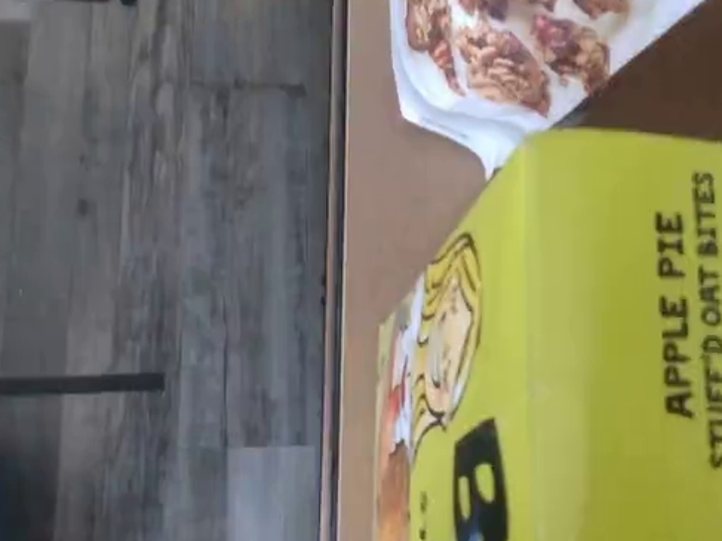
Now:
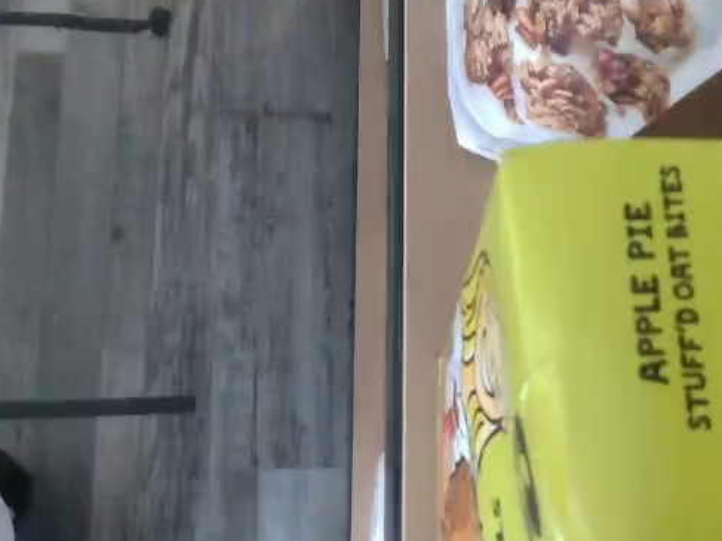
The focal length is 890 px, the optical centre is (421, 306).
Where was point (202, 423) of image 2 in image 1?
[170, 400]
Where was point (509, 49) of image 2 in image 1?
[447, 14]
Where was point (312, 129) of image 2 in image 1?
[284, 102]
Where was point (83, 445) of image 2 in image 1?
[49, 422]
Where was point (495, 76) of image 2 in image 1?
[436, 43]
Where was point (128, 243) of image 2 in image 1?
[95, 217]
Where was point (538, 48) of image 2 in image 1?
[476, 13]
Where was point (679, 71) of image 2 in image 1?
[618, 38]
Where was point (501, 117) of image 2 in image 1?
[443, 88]
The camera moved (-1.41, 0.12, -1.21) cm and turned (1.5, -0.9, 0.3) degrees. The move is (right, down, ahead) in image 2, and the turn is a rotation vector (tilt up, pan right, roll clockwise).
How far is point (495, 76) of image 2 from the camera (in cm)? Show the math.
In image 1: (436, 43)
Lens distortion: small
Corrected for the turn = (436, 43) rotated by (-1.5, 0.9, -0.3) degrees = (449, 68)
Disparity in x = 449 − 495 = -46 px
Pixels from centre = 449 − 421 = 28 px
Depth = (focal length × move right − pixels from centre × move ahead) ÷ disparity = (890 × (-1.41) − 28 × (-1.21)) ÷ (-46) = (-1254.9 − (-33.88)) ÷ (-46) = -1221.02 ÷ (-46) = 26.5 cm
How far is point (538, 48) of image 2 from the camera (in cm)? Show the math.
In image 1: (476, 13)
Lens distortion: small
Corrected for the turn = (476, 13) rotated by (-1.5, 0.9, -0.3) degrees = (488, 38)
Disparity in x = 488 − 538 = -50 px
Pixels from centre = 488 − 421 = 67 px
Depth = (focal length × move right − pixels from centre × move ahead) ÷ disparity = (890 × (-1.41) − 67 × (-1.21)) ÷ (-50) = (-1254.9 − (-81.07)) ÷ (-50) = -1173.83 ÷ (-50) = 23.5 cm
